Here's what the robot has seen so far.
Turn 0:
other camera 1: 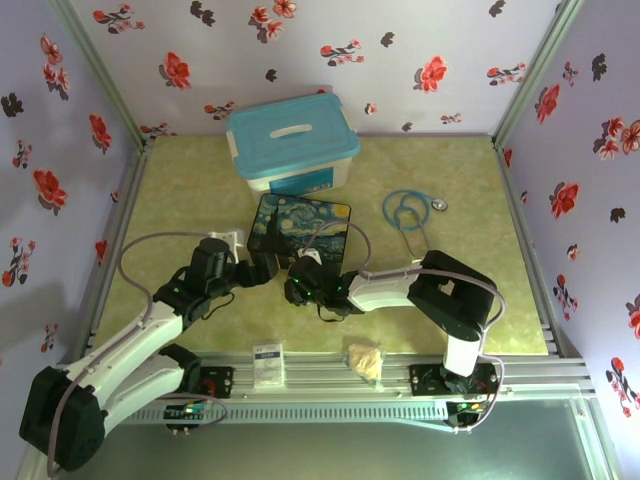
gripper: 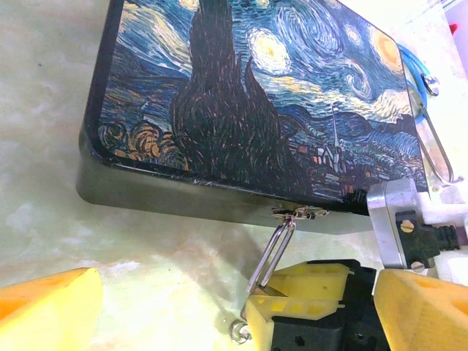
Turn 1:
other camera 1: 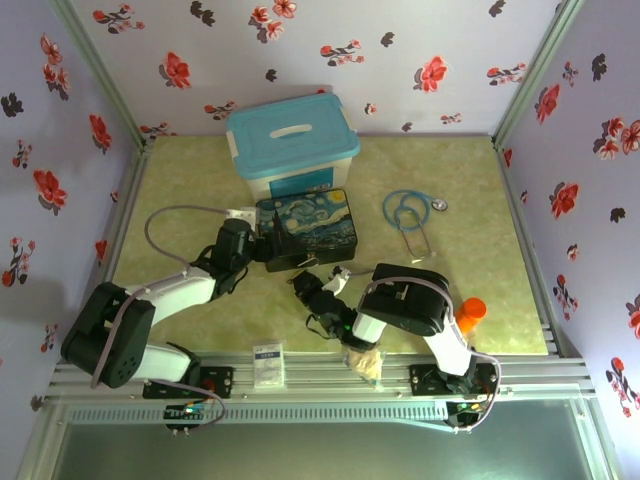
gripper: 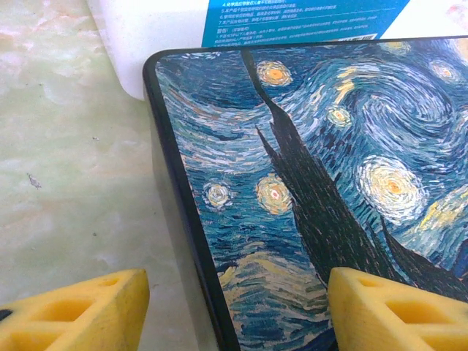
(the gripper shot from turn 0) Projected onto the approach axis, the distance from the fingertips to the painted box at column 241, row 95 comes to 8.3 cm.
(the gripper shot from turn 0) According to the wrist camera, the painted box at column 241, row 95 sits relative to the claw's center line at 3.6 cm up.
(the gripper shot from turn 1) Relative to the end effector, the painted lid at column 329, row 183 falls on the right.
